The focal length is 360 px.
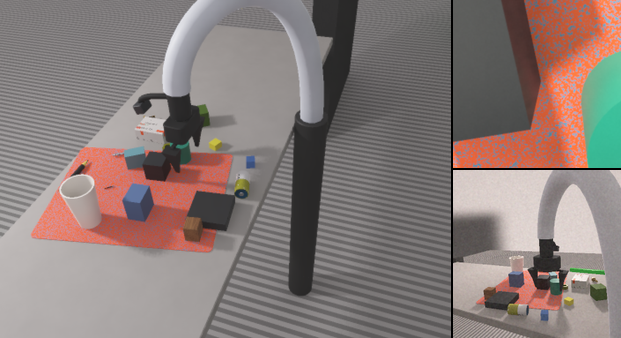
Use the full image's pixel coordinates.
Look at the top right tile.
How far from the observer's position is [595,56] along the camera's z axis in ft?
0.515

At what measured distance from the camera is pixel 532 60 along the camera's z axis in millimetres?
147

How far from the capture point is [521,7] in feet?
0.463

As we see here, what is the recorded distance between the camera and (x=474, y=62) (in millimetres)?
110

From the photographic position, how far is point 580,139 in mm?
170

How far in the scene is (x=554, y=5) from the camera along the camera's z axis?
151mm

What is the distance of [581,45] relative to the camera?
0.512 feet
